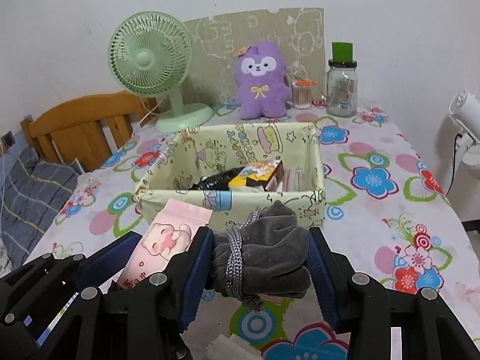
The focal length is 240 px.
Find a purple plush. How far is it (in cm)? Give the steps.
Location: (259, 69)
Edge pixels: (237, 85), (284, 76)
Size in the image = sqrt((284 - 237)^2 + (85 - 76)^2) = 48 px
Physical size: about 12.4 cm
Distance = focal length * physical size / size in the image = 240 * 12.4 / 48 = 62.0 cm
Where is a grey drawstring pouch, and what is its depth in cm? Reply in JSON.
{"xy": [259, 256], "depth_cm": 10.8}
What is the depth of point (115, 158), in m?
0.52
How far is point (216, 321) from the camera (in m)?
0.20
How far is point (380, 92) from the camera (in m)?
0.65
